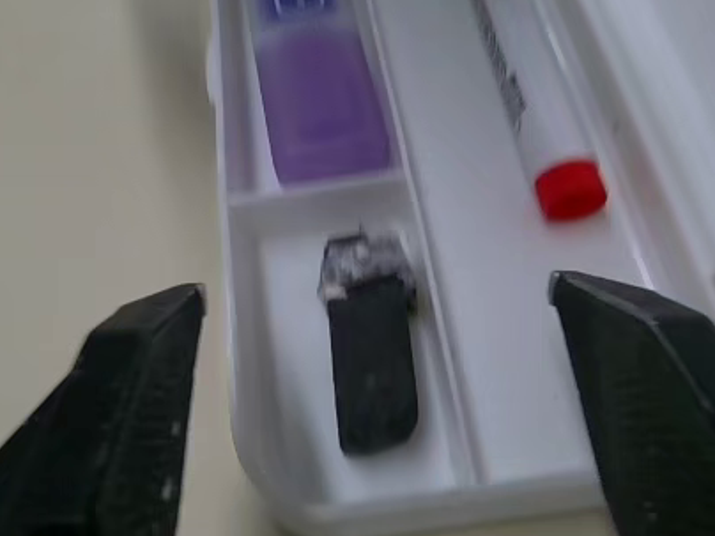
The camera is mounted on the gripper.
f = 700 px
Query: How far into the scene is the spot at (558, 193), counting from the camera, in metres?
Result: About 0.149 metres
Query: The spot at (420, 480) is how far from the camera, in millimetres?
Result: About 134 millimetres
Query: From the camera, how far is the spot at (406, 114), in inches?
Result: About 6.8 inches
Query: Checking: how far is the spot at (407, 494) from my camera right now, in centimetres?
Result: About 13.2 centimetres
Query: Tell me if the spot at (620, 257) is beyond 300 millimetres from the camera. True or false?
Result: False
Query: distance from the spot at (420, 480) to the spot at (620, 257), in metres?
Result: About 0.064 metres
